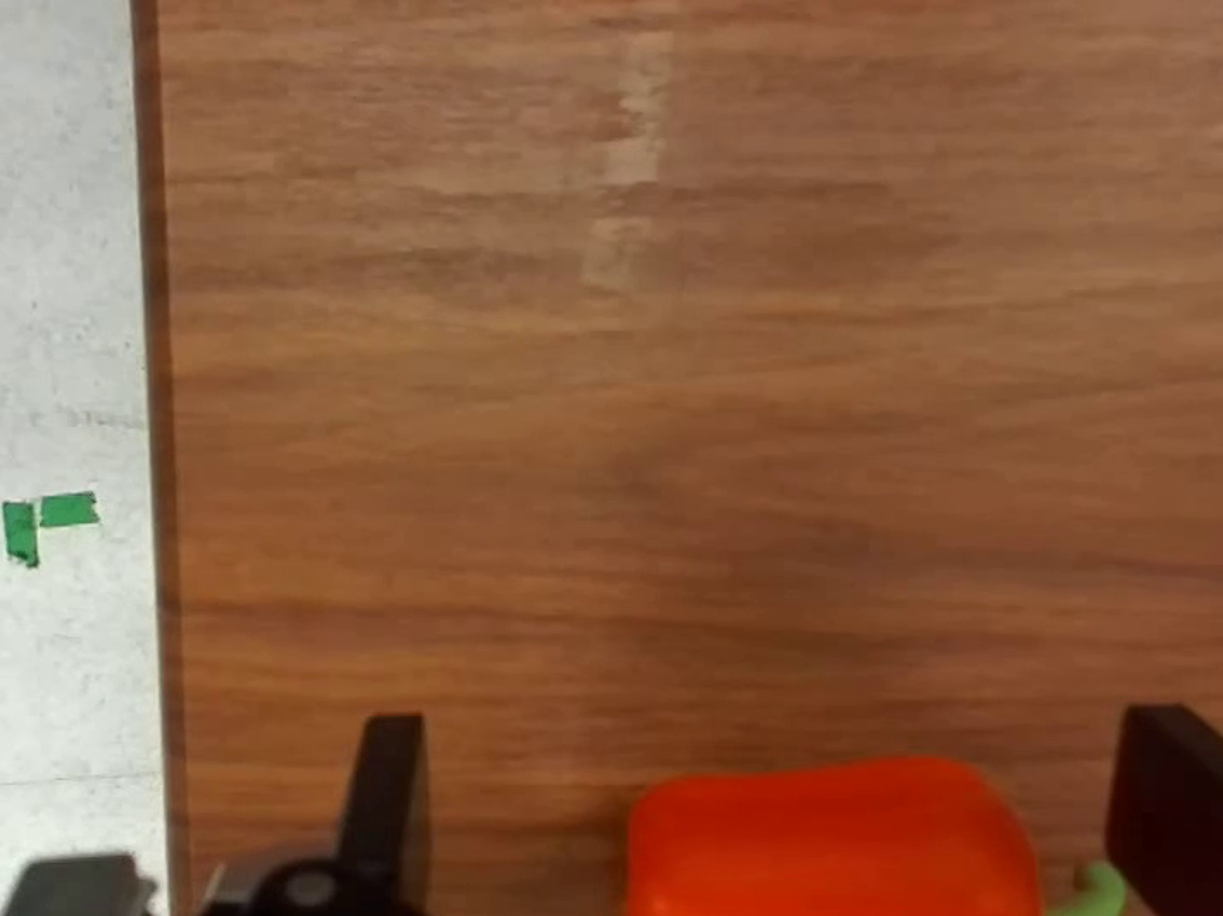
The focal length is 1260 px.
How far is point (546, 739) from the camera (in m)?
0.208
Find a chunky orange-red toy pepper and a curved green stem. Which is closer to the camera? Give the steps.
Chunky orange-red toy pepper: pixel (832, 896), depth: about 16.9 cm
Curved green stem: pixel (1087, 913), depth: about 20.4 cm
Depths: 16.9 < 20.4
Answer: chunky orange-red toy pepper
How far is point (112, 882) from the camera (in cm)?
11.1
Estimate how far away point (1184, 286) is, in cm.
20.1
